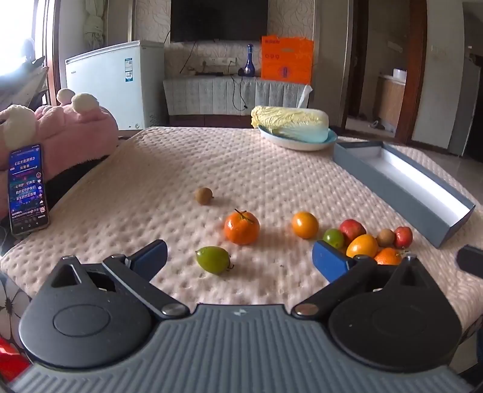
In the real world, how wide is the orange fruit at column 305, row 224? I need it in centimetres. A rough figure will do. 3cm
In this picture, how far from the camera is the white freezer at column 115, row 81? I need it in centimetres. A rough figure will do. 148cm
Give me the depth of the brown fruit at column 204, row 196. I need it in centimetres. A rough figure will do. 31cm
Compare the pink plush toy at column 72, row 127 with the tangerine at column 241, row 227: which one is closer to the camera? the tangerine
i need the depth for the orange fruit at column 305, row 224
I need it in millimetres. 257mm
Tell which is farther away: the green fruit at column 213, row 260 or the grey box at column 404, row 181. the grey box
